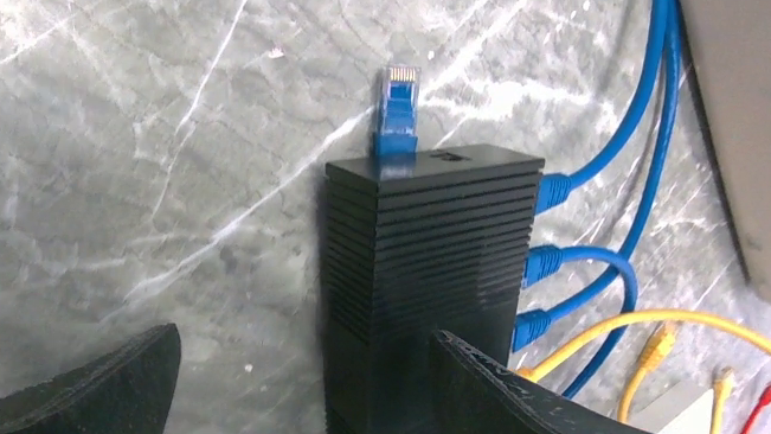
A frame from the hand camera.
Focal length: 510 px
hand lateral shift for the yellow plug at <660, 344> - Right by 23.9 cm
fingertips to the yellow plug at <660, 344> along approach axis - 10.8 cm
